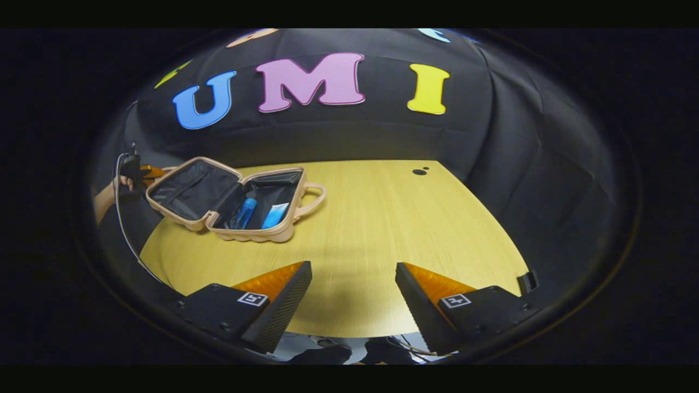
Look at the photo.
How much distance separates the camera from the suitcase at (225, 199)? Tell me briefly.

35.8 cm or so.

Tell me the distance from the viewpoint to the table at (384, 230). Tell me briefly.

Depth: 35.8 cm.

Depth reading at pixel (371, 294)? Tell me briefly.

22.9 cm from the camera.

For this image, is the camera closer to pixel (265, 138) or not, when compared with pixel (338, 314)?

no

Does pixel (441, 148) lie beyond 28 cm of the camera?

yes

